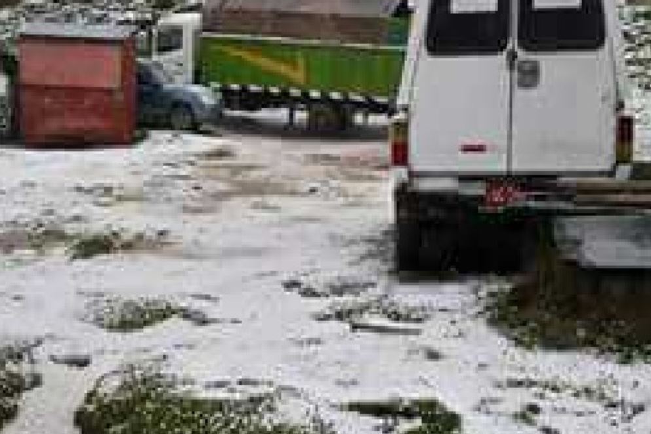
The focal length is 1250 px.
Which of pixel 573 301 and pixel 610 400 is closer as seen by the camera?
pixel 610 400

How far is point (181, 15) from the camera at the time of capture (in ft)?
102

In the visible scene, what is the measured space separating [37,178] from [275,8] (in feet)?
44.8

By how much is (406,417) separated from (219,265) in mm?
4586

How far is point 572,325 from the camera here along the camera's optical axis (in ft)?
22.6

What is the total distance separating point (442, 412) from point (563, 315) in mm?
1848

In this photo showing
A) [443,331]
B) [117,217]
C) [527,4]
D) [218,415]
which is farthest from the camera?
[117,217]

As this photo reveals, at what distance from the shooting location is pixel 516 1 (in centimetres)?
846

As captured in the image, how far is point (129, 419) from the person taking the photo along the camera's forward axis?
18.8 ft

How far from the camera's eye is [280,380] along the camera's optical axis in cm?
604

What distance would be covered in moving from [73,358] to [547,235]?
115 inches

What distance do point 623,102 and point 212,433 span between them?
14.3ft

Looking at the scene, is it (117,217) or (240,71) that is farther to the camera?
(240,71)

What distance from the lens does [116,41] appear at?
21.8 metres

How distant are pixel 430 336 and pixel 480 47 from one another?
245 centimetres

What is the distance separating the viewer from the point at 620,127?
851 cm

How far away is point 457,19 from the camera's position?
852cm

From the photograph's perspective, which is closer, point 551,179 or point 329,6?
point 551,179

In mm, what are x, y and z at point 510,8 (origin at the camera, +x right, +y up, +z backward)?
(1225, 1385, -8467)

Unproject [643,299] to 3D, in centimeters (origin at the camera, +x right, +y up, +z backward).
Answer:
(169, -44, -684)

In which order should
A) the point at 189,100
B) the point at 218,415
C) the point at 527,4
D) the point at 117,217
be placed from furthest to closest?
the point at 189,100 > the point at 117,217 > the point at 527,4 > the point at 218,415

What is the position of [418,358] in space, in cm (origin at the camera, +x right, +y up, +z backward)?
(47, -72, -639)

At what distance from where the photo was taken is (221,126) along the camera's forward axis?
27.5 metres
